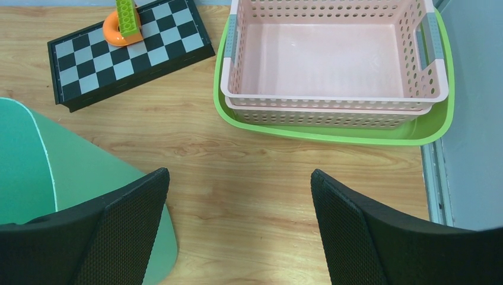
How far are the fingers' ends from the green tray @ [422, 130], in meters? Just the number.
0.364
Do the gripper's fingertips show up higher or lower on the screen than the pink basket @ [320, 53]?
lower
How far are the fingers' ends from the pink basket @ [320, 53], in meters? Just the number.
0.378
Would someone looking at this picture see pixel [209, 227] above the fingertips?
no
